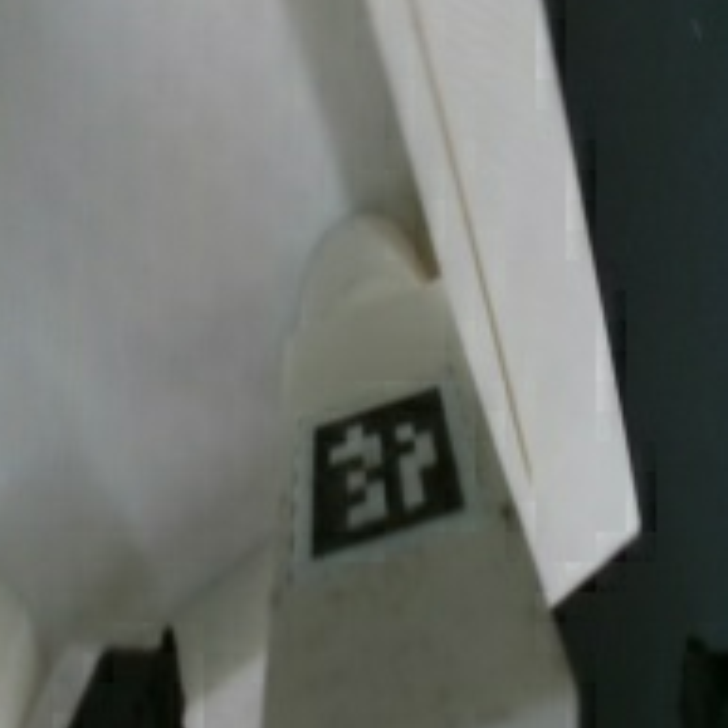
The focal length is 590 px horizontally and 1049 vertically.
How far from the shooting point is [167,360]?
14.8cm

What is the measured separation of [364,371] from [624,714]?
5.33 inches

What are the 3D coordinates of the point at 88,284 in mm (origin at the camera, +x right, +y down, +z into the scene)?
(-64, -10, 142)

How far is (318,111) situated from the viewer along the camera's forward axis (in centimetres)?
13.6

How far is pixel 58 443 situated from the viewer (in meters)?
0.151

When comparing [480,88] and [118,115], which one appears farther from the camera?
[118,115]

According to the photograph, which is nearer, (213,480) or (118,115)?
(118,115)

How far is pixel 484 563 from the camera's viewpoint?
0.070 m

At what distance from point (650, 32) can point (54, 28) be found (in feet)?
0.435

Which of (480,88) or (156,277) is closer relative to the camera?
(480,88)

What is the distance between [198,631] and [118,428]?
3.5 centimetres

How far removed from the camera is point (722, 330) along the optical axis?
158 mm

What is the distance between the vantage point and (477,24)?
0.354 ft

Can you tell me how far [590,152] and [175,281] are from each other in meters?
0.102

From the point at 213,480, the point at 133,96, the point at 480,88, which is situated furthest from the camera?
the point at 213,480

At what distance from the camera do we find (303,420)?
9.1 centimetres

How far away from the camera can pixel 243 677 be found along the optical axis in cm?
14.2

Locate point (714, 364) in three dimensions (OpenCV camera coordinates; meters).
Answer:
(0.097, 0.000, 0.161)

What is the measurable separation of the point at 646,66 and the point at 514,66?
5.0 centimetres

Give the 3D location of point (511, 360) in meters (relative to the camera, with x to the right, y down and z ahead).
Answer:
(0.031, 0.000, 0.124)

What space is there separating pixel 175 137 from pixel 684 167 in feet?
0.403

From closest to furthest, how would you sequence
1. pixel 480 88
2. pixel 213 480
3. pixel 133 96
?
pixel 480 88 < pixel 133 96 < pixel 213 480

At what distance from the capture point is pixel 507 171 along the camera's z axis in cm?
11.5
